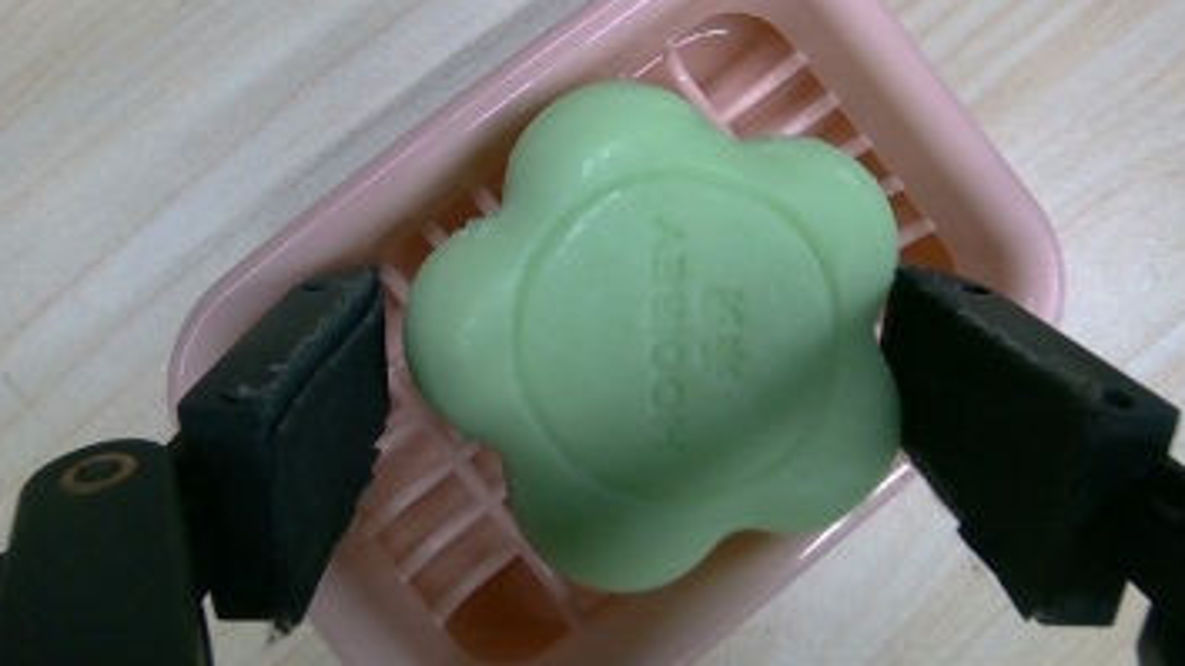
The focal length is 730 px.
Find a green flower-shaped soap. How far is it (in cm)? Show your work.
Pixel: (641, 316)
Edge pixels: (533, 127), (818, 523)
Size in the image = √((818 - 533)² + (523 - 127)²) = 488 px
Real size ≈ 5.3 cm
Distance = focal length · real size / size in the image = 730 · 5.3 / 488 = 7.9 cm
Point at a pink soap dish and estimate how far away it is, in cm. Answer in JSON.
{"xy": [748, 21], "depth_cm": 12.6}
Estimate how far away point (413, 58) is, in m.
0.138
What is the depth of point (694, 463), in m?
0.076
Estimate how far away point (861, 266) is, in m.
0.079
